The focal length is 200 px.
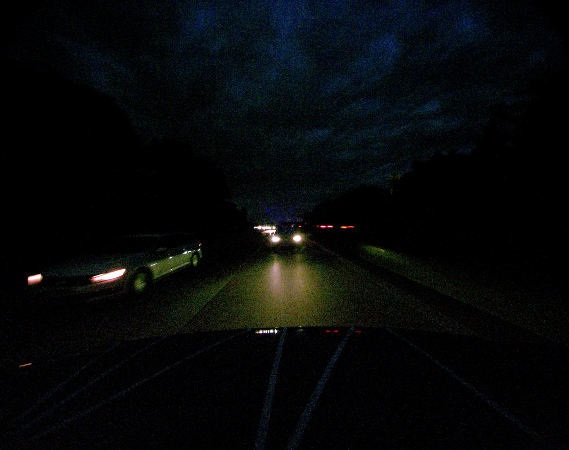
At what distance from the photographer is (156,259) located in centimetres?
521

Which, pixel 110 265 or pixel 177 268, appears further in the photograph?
pixel 177 268

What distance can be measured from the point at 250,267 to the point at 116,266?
14.3 ft

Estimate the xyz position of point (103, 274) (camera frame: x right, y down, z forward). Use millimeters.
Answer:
(-3766, 970, 4137)

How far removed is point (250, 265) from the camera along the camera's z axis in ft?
27.6

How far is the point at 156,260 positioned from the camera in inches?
205

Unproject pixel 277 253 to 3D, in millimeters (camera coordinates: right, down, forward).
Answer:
(-476, 1547, 12036)

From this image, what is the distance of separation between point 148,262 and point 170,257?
0.88 m

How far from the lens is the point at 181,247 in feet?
22.3

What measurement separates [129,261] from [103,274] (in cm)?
66

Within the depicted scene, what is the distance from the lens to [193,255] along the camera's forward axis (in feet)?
23.5

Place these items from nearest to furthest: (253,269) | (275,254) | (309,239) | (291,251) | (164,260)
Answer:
(164,260)
(253,269)
(275,254)
(291,251)
(309,239)

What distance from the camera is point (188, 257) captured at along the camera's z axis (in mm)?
6747

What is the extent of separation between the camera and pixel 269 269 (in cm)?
754

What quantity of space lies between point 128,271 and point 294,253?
325 inches

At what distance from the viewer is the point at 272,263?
8.87 metres

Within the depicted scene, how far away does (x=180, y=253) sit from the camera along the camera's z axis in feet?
20.9

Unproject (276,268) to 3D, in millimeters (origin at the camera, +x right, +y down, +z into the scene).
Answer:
(-358, 1589, 7653)

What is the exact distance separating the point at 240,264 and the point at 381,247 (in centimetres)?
568

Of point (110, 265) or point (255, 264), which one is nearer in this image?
point (110, 265)

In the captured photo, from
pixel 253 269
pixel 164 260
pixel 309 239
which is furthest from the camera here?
pixel 309 239

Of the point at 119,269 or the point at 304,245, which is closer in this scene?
the point at 119,269

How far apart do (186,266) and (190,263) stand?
0.91 ft
